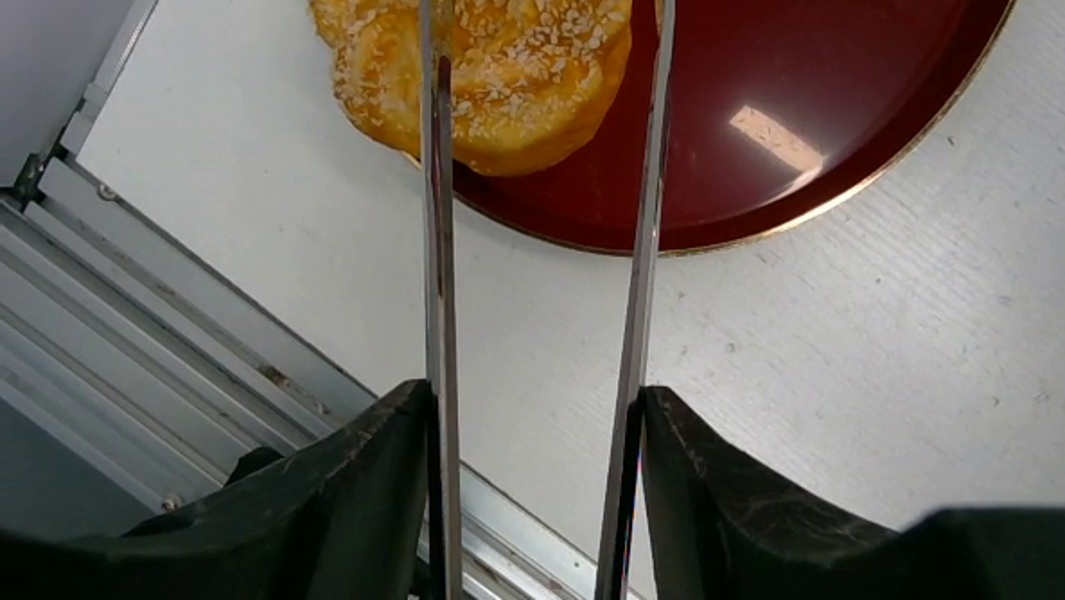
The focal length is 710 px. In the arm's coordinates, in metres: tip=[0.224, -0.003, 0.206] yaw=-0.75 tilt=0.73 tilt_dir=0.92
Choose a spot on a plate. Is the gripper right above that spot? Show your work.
Plate: pixel (844, 8)
Going straight down, the gripper lands at: (590, 292)
Error right in the image ≈ 0.108 m
Error up in the image ≈ 0.124 m
Image right, in the arm's axes = (cos(yaw), sin(yaw)) = (cos(-0.75), sin(-0.75)) = (0.732, -0.682)
Image up, in the arm's axes = (-sin(yaw), cos(yaw)) = (0.682, 0.732)
Move = error right * image right + error up * image up = 0.108 * (0.732, -0.682) + 0.124 * (0.682, 0.732) = (0.164, 0.017) m
New position = tip + move = (0.224, -0.003) + (0.164, 0.017) = (0.388, 0.014) m
Length of the move = sqrt(0.164^2 + 0.017^2) = 0.165 m
Lined up (within 0.02 m)? 0.165 >= 0.02, so no
